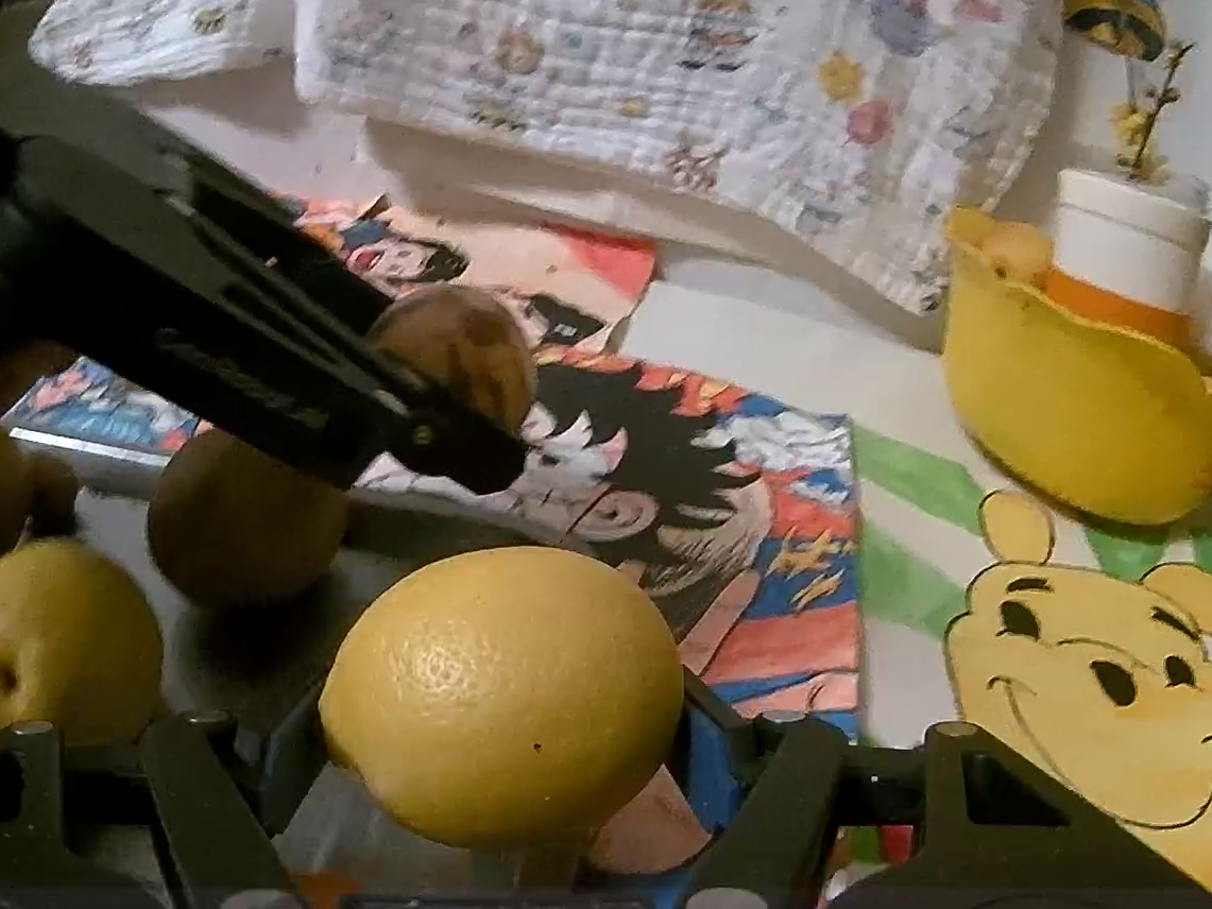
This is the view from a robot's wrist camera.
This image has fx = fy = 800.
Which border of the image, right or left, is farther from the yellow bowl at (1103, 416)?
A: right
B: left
B: left
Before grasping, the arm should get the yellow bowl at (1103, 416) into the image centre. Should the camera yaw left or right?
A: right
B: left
A: right
